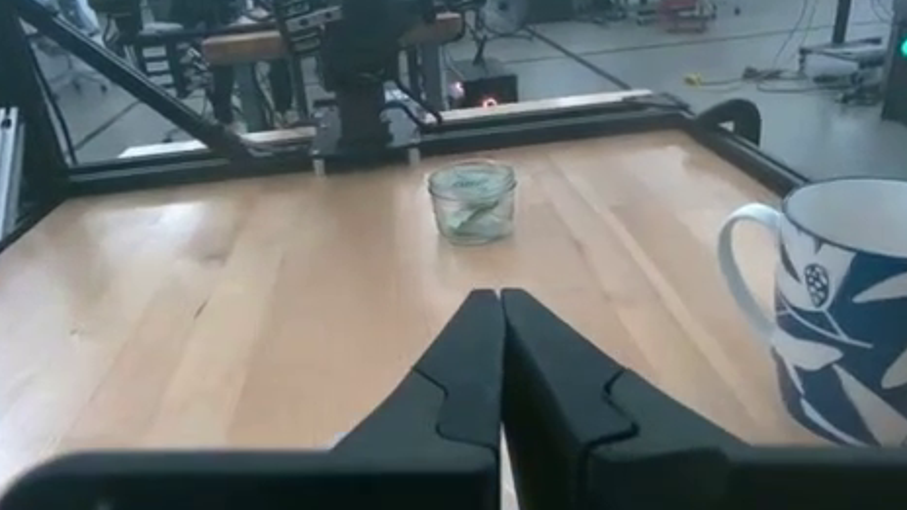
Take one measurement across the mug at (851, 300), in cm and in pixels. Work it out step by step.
Real size: about 12.4 cm
Opposite edges: (813, 431), (888, 180)
Size in the image = sqrt((888 - 813)^2 + (431 - 180)^2) = 262 px
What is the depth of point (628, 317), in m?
0.405
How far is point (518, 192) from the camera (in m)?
0.609
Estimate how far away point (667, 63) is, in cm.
435.0
